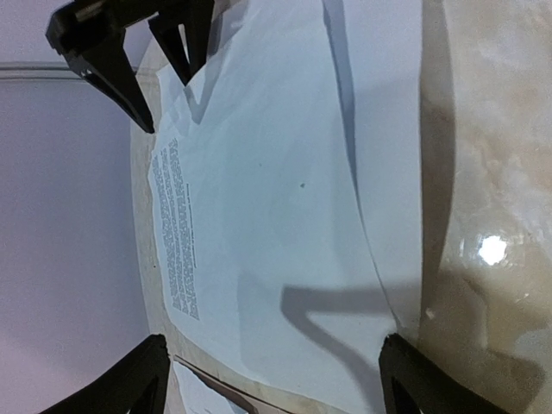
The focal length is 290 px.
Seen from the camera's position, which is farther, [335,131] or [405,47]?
[335,131]

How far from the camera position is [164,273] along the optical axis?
1.060 feet

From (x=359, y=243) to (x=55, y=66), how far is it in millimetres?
629

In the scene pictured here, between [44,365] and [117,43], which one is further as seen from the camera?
[44,365]

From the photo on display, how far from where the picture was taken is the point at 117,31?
126mm

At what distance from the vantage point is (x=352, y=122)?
10.5 cm

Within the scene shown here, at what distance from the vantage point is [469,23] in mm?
64

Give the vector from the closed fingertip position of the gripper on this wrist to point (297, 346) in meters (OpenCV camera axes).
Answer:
(0.011, 0.020, 0.043)

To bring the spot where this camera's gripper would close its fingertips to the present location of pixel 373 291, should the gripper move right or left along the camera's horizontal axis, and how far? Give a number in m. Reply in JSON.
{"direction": "right", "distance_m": 0.036}

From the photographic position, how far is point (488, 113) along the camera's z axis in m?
0.065

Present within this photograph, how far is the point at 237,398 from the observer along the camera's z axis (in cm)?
18.8

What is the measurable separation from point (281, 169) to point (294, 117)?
26 mm

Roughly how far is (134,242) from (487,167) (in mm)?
543

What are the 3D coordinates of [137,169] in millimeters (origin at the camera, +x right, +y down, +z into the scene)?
(-217, -53, 432)

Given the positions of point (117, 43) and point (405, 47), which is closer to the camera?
point (405, 47)

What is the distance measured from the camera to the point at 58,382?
1.188 ft

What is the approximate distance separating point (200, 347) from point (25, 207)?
1.365 feet

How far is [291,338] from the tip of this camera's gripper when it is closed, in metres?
0.050

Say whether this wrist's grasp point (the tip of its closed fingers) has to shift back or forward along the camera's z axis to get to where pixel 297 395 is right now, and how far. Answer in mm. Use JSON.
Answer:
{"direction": "forward", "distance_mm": 45}

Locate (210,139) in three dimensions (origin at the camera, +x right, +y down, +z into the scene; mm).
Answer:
(-44, -45, 201)

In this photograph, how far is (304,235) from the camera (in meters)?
0.130

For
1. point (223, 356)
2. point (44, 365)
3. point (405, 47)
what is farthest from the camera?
point (44, 365)

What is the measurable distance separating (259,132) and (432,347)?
12.8 centimetres

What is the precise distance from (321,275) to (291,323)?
0.036 metres

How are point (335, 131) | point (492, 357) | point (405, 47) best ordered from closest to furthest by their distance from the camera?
point (492, 357) → point (405, 47) → point (335, 131)

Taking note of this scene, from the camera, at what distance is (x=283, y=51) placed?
0.440ft

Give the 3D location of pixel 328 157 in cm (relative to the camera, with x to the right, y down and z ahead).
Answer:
(2.2, -1.8, 11.6)
